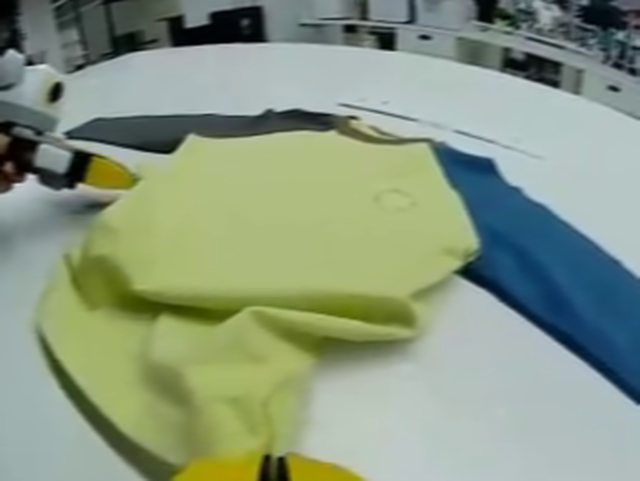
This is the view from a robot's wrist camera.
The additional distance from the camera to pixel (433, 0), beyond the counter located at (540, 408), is 70 inches.
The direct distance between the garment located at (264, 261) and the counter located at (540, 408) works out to 7 inches.
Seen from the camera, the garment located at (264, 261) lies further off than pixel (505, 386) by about 2 inches.
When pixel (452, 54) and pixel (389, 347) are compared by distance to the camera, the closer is pixel (389, 347).
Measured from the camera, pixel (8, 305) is 8 inches away.
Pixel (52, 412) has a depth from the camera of 6 inches.
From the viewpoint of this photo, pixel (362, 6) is 90 inches away.
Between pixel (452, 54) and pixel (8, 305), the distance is 92 inches.
